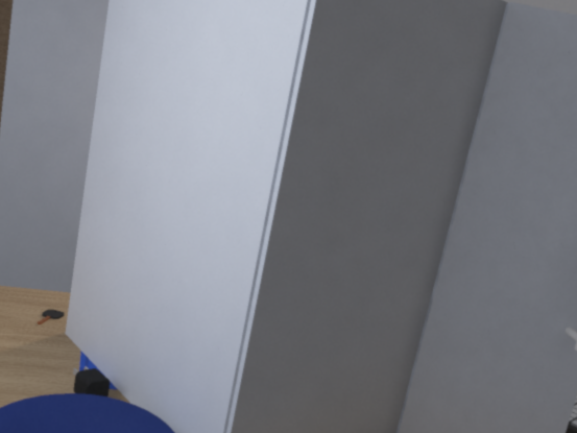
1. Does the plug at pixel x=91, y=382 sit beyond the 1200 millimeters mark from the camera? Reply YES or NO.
NO
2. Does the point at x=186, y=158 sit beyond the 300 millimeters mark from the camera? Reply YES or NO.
YES
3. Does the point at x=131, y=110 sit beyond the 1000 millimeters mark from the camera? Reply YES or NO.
NO
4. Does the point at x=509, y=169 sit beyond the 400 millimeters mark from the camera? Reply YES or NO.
YES
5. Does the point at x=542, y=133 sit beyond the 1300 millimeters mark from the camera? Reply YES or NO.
NO
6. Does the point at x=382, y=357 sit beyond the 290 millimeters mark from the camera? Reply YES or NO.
YES
